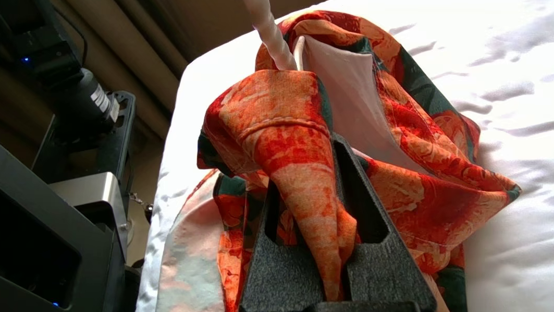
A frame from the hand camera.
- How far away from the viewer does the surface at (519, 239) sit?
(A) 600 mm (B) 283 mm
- B
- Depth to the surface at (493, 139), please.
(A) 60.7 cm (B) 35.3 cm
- B
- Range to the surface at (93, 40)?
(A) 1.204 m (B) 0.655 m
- A
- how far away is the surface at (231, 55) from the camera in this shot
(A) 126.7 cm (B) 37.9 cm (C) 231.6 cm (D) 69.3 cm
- D
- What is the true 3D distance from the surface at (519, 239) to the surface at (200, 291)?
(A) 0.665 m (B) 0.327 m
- B
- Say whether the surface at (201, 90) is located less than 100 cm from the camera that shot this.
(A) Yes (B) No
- A
